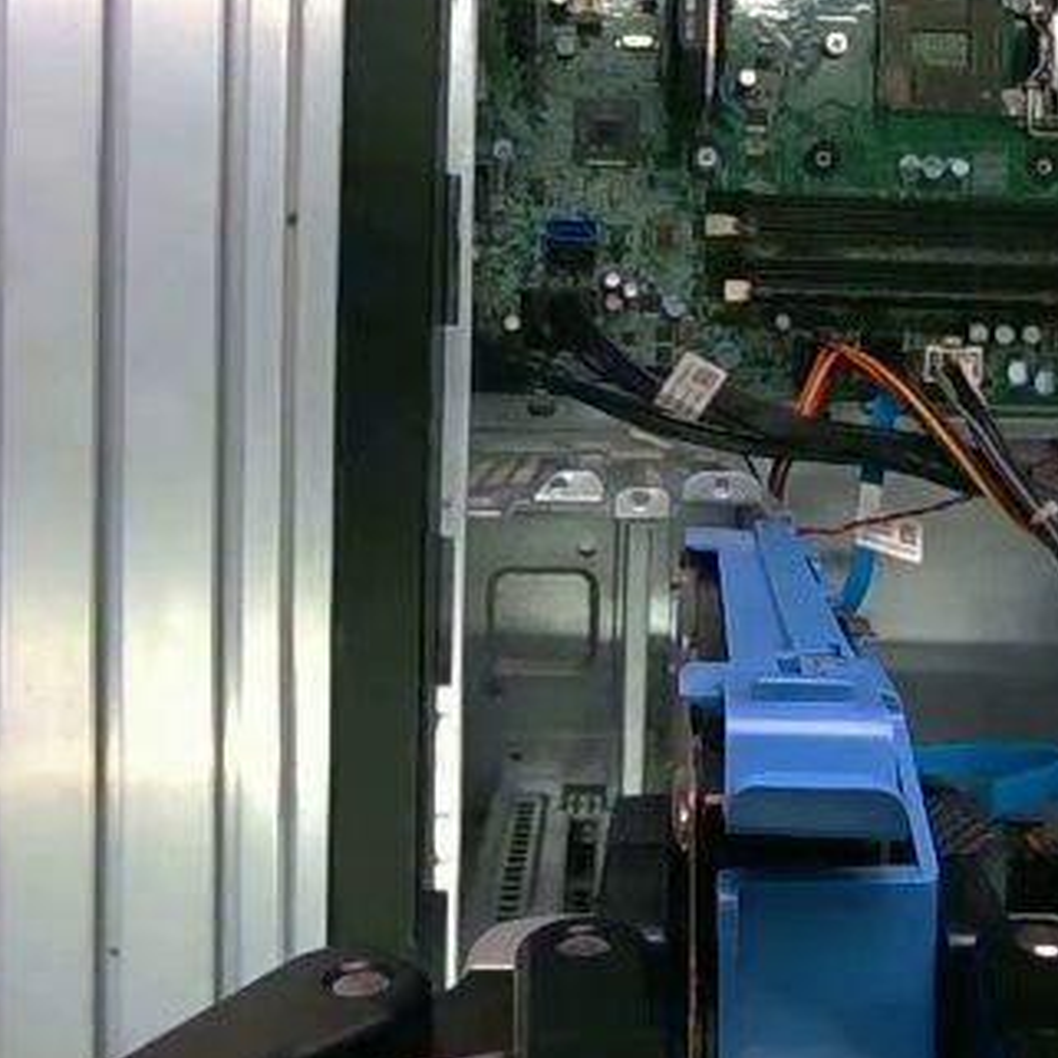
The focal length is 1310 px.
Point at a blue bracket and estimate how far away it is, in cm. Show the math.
Location: (832, 924)
Edge pixels: (730, 836), (924, 818)
Apparent size = sqrt((924 - 730)^2 + (836 - 818)^2) = 195 px
Real size ≈ 2.0 cm
Depth = focal length * real size / apparent size = 1310 * 2.0 / 195 = 13.4 cm
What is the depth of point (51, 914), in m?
0.44
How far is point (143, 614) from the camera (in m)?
0.44
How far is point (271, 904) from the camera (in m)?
0.44
